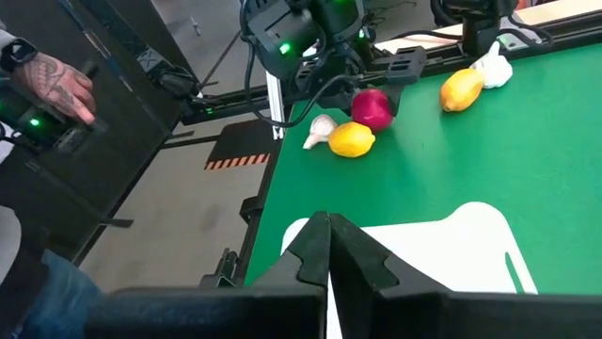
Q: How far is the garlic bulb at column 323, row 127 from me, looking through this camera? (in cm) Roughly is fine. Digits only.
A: 49
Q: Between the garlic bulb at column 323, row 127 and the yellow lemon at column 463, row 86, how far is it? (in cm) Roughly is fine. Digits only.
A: 21
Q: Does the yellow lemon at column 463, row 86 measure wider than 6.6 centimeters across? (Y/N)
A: N
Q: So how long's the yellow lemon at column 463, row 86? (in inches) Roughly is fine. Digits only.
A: 3
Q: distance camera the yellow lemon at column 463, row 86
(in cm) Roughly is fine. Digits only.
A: 44
